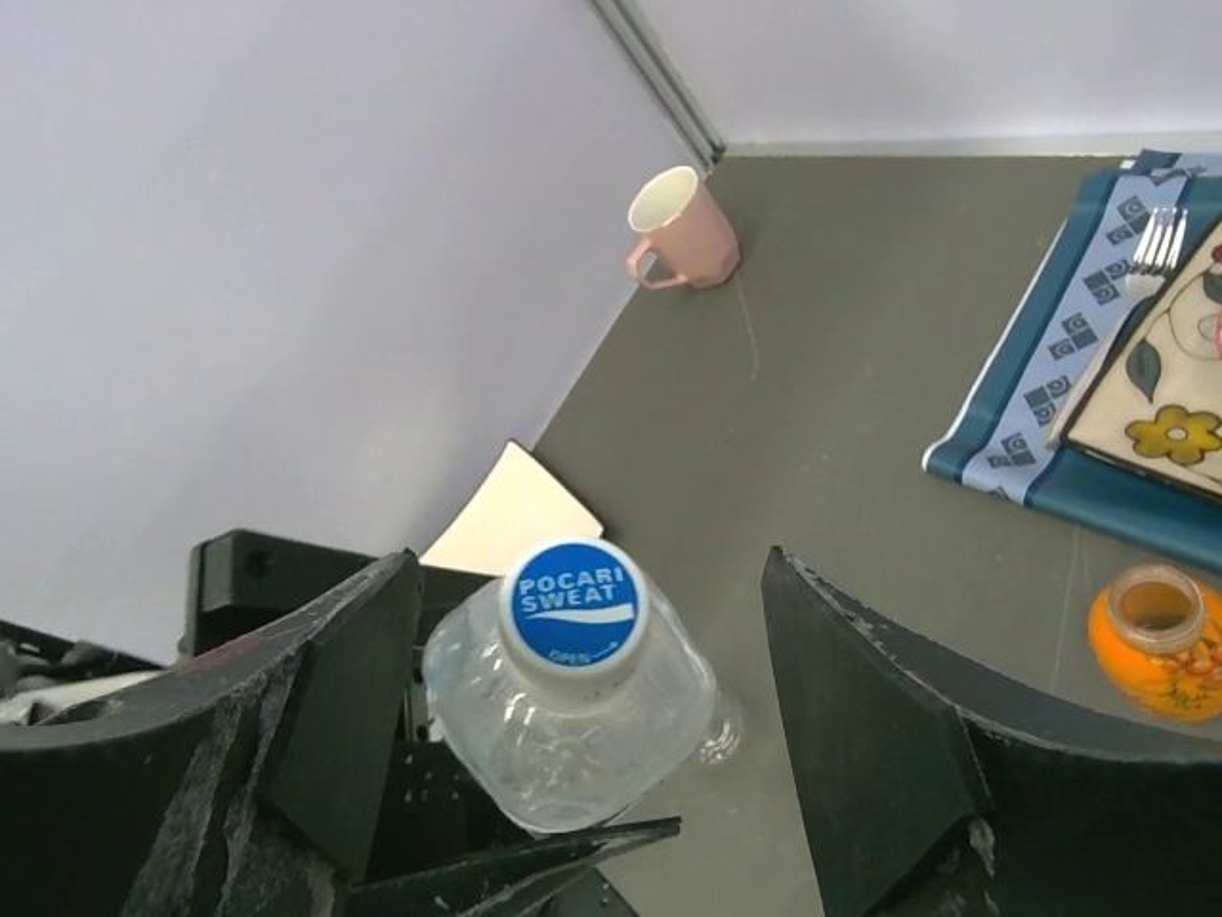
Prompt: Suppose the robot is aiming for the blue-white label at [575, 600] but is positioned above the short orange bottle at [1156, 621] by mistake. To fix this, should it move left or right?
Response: Left.

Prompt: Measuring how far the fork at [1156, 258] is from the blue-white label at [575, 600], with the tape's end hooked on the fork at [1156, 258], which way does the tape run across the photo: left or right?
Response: Left.

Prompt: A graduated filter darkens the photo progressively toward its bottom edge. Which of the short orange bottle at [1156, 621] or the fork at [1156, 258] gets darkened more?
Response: The short orange bottle.

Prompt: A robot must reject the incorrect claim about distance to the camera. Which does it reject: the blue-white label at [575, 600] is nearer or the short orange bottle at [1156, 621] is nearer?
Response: The short orange bottle is nearer.

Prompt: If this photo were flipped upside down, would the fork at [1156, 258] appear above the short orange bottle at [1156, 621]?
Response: No.

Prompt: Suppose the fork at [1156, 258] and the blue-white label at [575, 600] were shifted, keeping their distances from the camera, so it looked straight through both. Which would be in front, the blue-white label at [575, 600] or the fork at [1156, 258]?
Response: The blue-white label.

